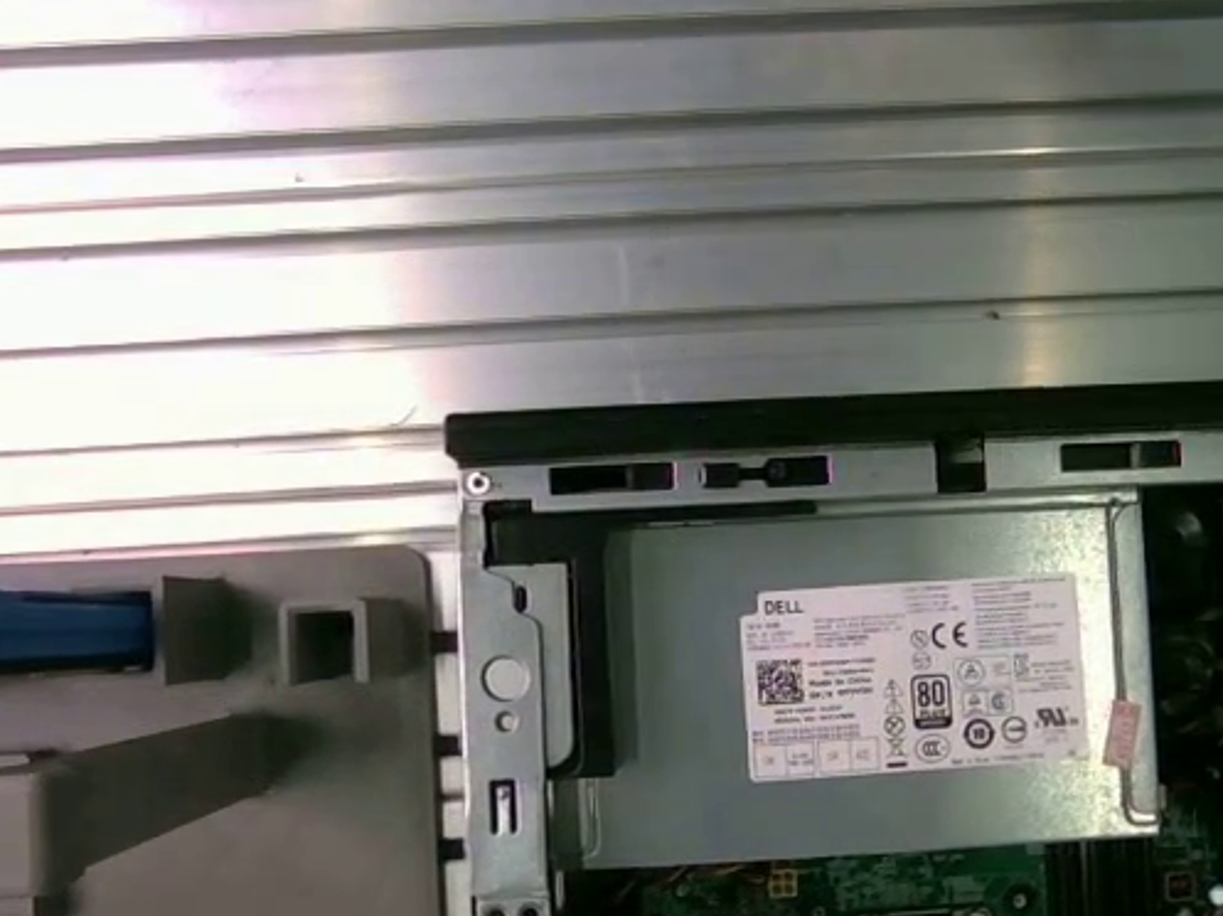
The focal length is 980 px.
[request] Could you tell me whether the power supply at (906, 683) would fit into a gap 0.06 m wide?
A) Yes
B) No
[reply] B
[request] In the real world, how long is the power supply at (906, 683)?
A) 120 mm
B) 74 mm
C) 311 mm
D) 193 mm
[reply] A
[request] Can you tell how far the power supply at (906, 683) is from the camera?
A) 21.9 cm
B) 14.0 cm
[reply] A
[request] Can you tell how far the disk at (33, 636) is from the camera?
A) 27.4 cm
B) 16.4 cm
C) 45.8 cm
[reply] A
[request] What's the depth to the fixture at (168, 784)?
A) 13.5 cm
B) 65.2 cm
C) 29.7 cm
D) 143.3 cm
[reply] C
